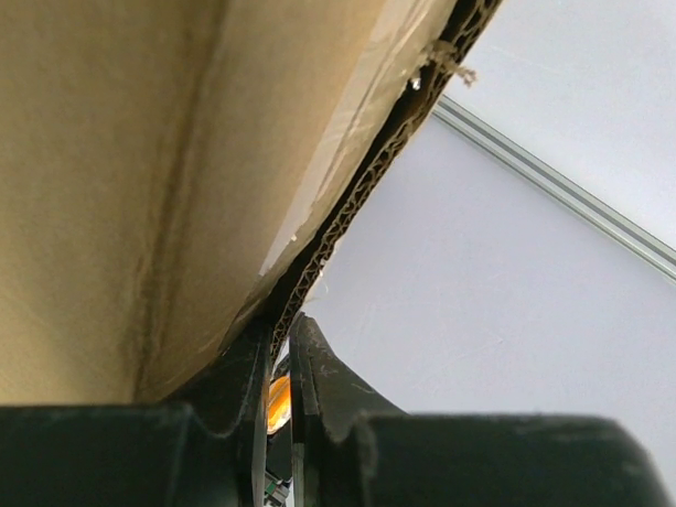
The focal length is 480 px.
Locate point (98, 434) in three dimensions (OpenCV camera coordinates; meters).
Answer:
(-0.017, 0.013, 0.031)

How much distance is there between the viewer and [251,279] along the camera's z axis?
100 millimetres

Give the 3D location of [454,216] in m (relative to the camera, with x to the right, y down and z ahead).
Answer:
(0.193, -0.062, 0.819)

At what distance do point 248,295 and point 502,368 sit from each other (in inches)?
29.71

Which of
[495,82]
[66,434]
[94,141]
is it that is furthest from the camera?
[495,82]

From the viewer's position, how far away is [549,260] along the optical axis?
0.807 metres

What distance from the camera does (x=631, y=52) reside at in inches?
20.28

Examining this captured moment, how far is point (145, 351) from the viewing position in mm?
85

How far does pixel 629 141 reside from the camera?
0.633 metres

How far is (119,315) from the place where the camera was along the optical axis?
8.1cm

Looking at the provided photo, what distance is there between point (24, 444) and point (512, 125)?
0.822 m

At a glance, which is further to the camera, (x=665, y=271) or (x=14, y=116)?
(x=665, y=271)

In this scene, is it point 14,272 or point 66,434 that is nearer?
point 66,434

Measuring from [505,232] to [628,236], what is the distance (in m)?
0.189

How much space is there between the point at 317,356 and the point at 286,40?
6.4cm

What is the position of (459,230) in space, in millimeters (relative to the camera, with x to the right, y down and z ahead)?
(199, -37, 815)

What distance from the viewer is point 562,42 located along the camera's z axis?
56.0 centimetres

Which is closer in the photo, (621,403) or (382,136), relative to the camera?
(382,136)

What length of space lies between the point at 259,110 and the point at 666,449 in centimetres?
91.8

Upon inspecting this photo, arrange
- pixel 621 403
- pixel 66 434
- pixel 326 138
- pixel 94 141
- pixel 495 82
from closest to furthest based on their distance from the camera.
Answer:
1. pixel 66 434
2. pixel 94 141
3. pixel 326 138
4. pixel 495 82
5. pixel 621 403

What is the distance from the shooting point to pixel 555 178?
0.809 metres

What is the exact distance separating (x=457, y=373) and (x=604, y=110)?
427mm

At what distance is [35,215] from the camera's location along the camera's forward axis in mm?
75
